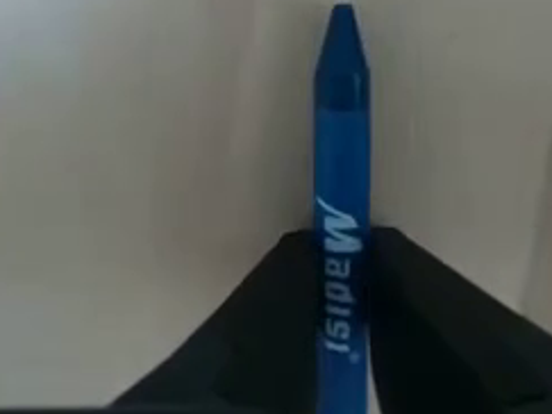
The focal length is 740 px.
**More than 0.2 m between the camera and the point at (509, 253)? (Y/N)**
N

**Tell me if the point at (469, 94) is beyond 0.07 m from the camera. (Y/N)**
Y

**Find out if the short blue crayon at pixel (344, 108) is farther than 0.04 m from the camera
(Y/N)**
Y

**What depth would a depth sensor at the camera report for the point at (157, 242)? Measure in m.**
0.104 m

